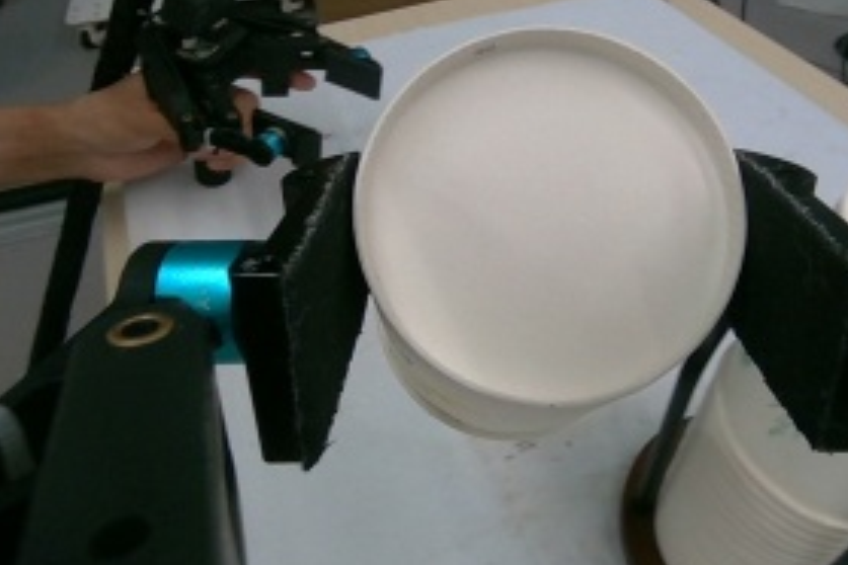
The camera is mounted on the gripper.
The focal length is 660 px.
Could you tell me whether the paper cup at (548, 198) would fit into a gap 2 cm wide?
No.
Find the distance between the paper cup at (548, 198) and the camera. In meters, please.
0.099 m from the camera.
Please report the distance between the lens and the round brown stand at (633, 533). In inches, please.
It's about 10.7 in away.
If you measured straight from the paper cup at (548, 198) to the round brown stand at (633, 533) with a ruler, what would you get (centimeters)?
About 22.1 cm.
